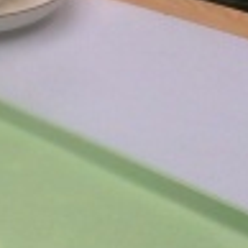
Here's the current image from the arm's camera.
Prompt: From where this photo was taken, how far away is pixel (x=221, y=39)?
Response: Approximately 48.9 cm

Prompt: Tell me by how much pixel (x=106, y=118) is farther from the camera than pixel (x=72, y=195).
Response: Approximately 6.7 cm

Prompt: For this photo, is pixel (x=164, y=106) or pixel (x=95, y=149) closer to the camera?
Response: Pixel (x=95, y=149)

